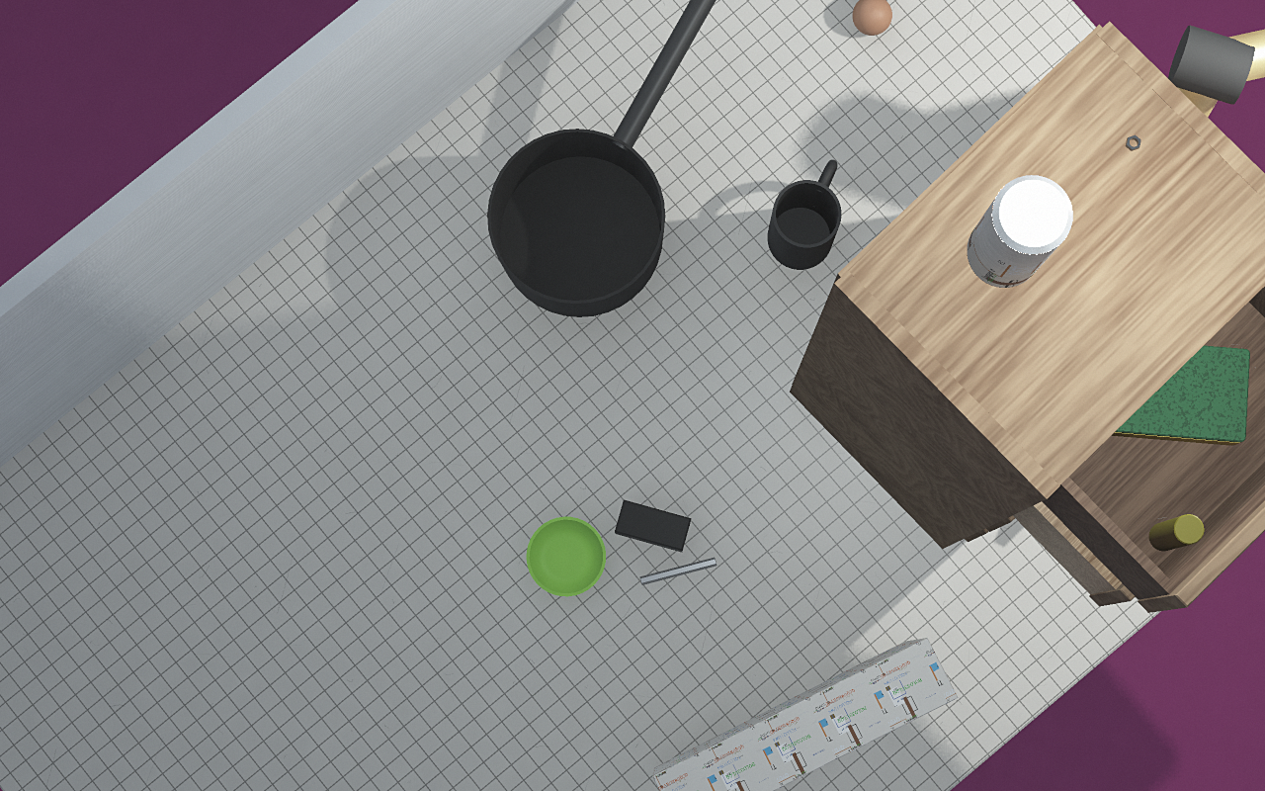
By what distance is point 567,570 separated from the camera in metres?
2.161

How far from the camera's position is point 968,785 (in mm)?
3065

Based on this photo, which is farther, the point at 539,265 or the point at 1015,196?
the point at 539,265

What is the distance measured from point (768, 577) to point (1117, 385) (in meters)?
0.651

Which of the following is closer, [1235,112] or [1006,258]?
[1006,258]

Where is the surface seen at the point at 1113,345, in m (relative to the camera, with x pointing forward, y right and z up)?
(1.578, 0.342, 0.036)

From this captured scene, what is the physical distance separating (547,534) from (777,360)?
0.284 meters

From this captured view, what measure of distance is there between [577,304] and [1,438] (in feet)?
1.849

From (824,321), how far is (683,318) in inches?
18.55

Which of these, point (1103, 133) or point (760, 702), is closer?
point (1103, 133)

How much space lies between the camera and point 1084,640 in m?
2.148

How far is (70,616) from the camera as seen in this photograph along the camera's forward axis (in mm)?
2167

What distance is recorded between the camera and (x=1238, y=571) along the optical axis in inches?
121.89

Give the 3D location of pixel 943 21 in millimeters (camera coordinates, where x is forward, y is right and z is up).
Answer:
(2229, 313, 376)

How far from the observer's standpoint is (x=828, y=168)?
2.113 metres

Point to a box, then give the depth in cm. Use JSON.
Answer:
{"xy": [815, 725], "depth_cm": 195.0}

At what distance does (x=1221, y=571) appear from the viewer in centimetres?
157.2

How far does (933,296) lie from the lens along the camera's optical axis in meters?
1.585
